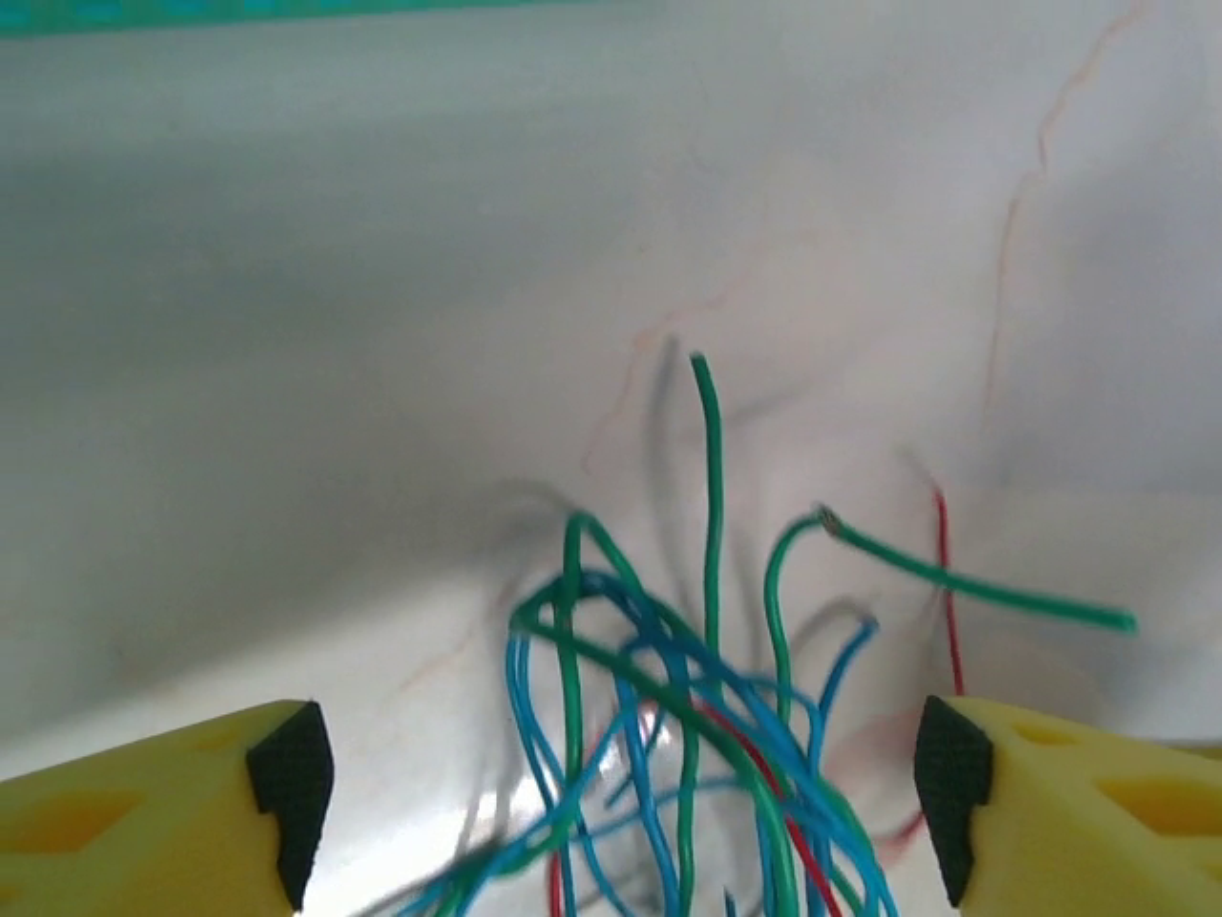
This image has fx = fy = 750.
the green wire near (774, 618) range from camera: 17.0 cm.
